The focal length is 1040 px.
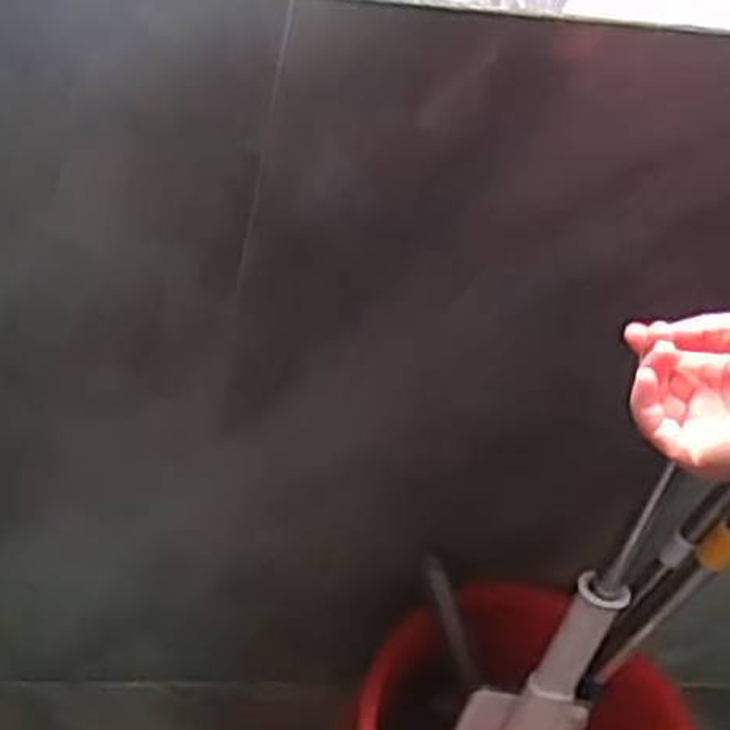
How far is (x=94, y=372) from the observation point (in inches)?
28.53

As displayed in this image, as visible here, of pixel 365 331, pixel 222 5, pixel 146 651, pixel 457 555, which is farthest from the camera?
pixel 146 651

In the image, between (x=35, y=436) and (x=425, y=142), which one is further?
(x=35, y=436)

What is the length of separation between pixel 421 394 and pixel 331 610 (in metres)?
0.379

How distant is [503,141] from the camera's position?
1.917 feet

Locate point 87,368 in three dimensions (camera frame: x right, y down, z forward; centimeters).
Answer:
(-19.7, 0.3, 72.1)

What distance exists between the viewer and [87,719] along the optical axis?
1.175 meters

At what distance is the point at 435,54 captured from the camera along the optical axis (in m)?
0.533

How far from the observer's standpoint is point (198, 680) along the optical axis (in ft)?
3.978

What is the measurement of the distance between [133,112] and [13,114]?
6.3 centimetres

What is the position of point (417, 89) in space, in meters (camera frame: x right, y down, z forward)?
(0.027, -0.146, 0.550)

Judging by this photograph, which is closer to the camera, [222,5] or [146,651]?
[222,5]

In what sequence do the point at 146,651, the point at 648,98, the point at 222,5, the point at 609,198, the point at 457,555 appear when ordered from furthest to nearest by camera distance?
the point at 146,651 → the point at 457,555 → the point at 609,198 → the point at 648,98 → the point at 222,5

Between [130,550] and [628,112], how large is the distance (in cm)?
62.2

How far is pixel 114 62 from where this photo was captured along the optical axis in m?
0.511

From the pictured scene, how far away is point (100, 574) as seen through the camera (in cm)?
101.1

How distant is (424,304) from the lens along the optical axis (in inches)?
28.13

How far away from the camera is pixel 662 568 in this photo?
88.3 cm

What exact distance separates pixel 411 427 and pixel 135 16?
1.496 feet

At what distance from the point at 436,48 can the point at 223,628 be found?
0.776 meters

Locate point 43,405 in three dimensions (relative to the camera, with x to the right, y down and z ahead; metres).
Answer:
(-0.239, 0.030, 0.749)

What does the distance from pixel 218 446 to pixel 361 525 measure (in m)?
0.193

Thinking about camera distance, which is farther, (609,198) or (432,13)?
(609,198)
